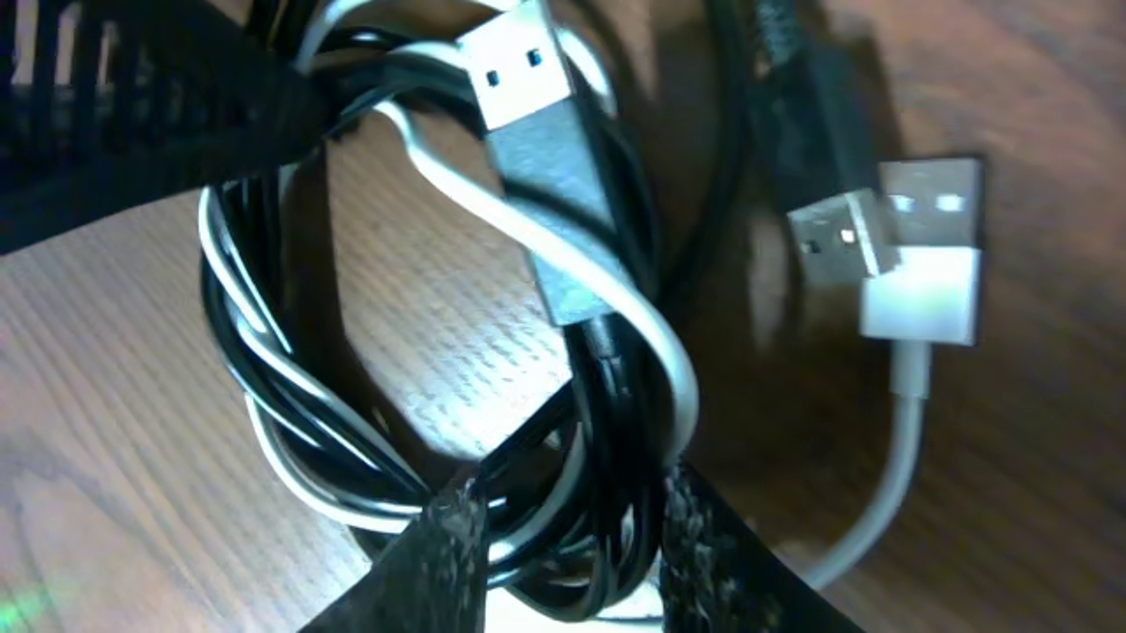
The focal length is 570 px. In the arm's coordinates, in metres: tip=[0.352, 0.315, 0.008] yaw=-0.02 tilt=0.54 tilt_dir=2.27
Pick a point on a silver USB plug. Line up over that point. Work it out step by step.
Silver USB plug: pixel (514, 53)
Going straight down, the gripper lands at: (558, 522)
Gap right in the image ≈ -0.004 m
Gap up in the image ≈ 0.075 m
Image right, in the arm's axes = (cos(yaw), sin(yaw)) = (cos(-0.02), sin(-0.02)) = (1.000, -0.020)
Image up, in the arm's axes = (-sin(yaw), cos(yaw)) = (0.020, 1.000)
Move = gap right * image right + gap up * image up = -0.004 * (1.000, -0.020) + 0.075 * (0.020, 1.000) = (-0.003, 0.075) m
New position = tip + move = (0.352, 0.315) + (-0.003, 0.075) = (0.349, 0.390) m
Length of the move = sqrt((-0.003)^2 + 0.075^2) = 0.075 m
Lined up already (within 0.02 m)? 0.075 >= 0.02, so no
